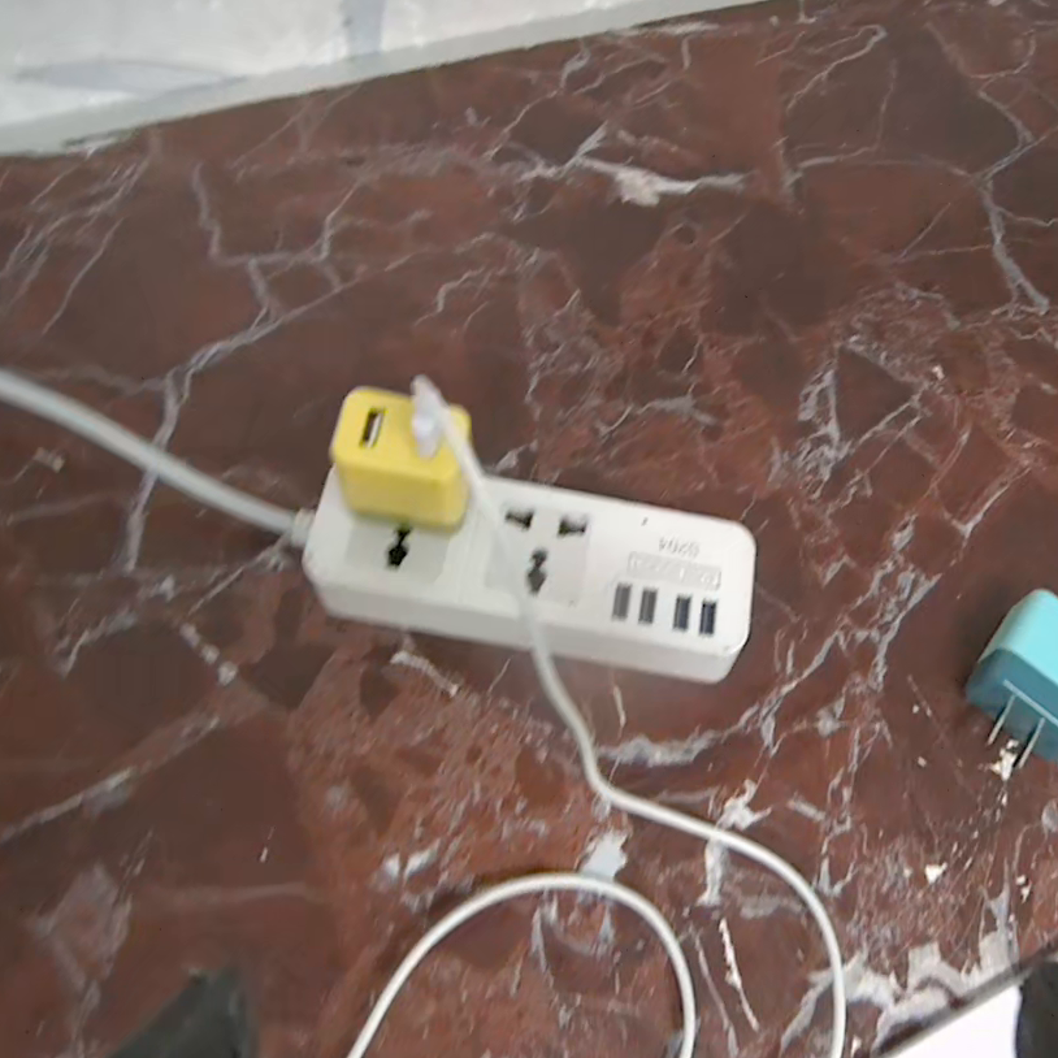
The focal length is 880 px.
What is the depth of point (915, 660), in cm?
34.5
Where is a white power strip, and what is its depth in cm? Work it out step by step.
Location: (633, 576)
Opposite edges: (309, 528), (751, 607)
Apparent span = √((751 - 309)² + (607 - 528)²) = 449 px
Actual span ≈ 15.8 cm
Distance = focal length · actual span / apparent span = 880 · 15.8 / 449 = 31.0 cm
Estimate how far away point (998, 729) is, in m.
0.336
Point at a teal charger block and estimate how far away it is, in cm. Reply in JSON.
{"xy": [1049, 668], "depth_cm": 32.0}
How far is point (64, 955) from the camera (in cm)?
27.5
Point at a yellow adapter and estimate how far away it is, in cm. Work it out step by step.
Location: (399, 484)
Opposite edges: (331, 445), (462, 468)
Apparent span = √((462 - 331)² + (468 - 445)²) = 133 px
Actual span ≈ 4.1 cm
Distance = focal length · actual span / apparent span = 880 · 4.1 / 133 = 27.1 cm
